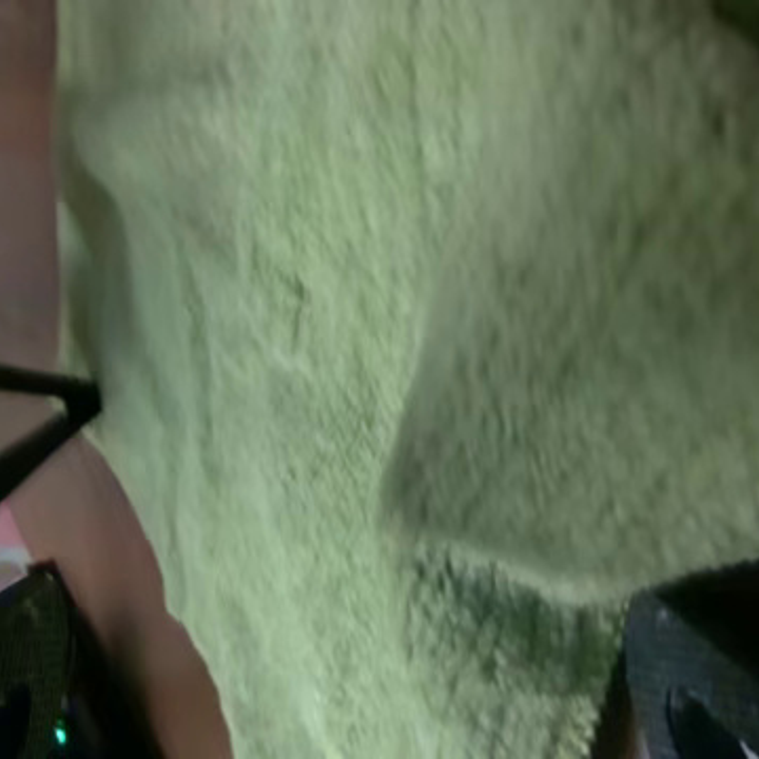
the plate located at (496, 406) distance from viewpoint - no plate visible
cloth pixel - (370, 275)
